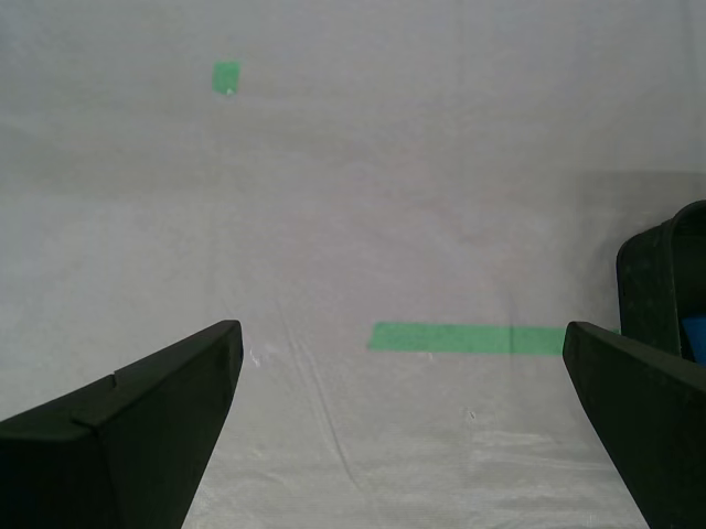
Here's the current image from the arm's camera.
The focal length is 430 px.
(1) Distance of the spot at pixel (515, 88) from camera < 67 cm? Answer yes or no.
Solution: Yes
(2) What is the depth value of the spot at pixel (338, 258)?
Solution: 29.7 cm
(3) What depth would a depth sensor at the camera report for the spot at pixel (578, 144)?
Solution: 31.0 cm
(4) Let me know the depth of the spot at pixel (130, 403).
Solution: 6.4 cm
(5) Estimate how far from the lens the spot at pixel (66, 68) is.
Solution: 30.9 cm
